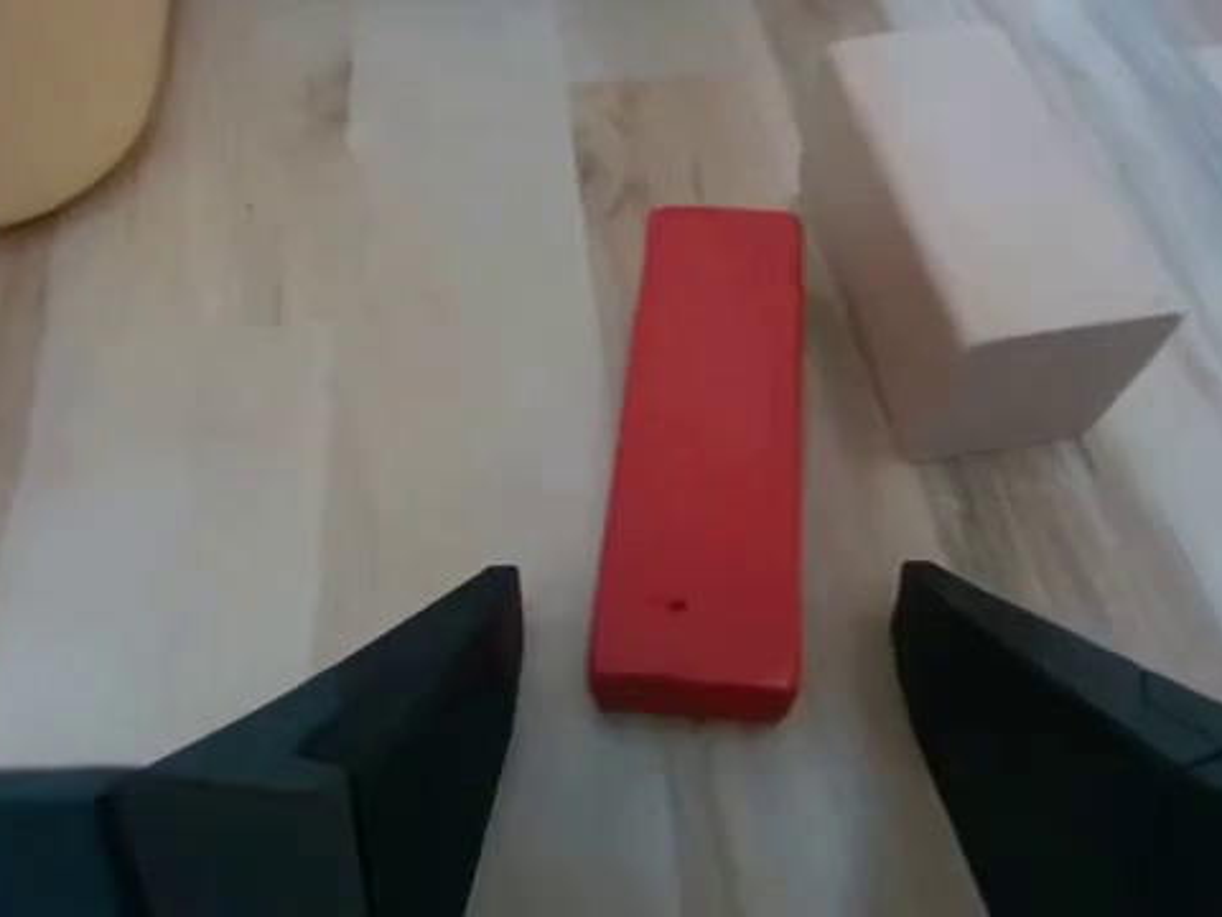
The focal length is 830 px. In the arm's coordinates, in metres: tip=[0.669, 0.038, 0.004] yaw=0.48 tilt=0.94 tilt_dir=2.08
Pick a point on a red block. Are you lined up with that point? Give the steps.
Red block: pixel (693, 638)
Going straight down, the gripper lands at: (712, 605)
Gap right in the picture: about -0.003 m
Gap up in the picture: about -0.011 m
Picture right, in the arm's axes = (cos(yaw), sin(yaw)) = (cos(0.48), sin(0.48)) = (0.887, 0.462)
Picture up, in the arm's axes = (-sin(yaw), cos(yaw)) = (-0.462, 0.887)
Move = gap right * picture right + gap up * picture up = -0.003 * (0.887, 0.462) + (-0.011) * (-0.462, 0.887) = (0.002, -0.011) m
Target = tip + move = (0.669, 0.038) + (0.002, -0.011) = (0.671, 0.027) m
Length of the move = sqrt(0.002^2 + (-0.011)^2) = 0.011 m
Lined up (within 0.02 m)? 0.011 < 0.02, so yes
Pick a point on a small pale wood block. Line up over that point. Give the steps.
Small pale wood block: pixel (999, 271)
Going straight down, the gripper lands at: (712, 605)
Gap right in the picture: about 0.034 m
Gap up in the picture: about 0.029 m
Picture right, in the arm's axes = (cos(yaw), sin(yaw)) = (cos(0.48), sin(0.48)) = (0.887, 0.462)
Picture up, in the arm's axes = (-sin(yaw), cos(yaw)) = (-0.462, 0.887)
Move = gap right * picture right + gap up * picture up = 0.034 * (0.887, 0.462) + 0.029 * (-0.462, 0.887) = (0.017, 0.041) m
Target = tip + move = (0.669, 0.038) + (0.017, 0.041) = (0.686, 0.079) m
Length of the move = sqrt(0.017^2 + 0.041^2) = 0.044 m
Lined up already (within 0.02 m)? 0.044 >= 0.02, so no
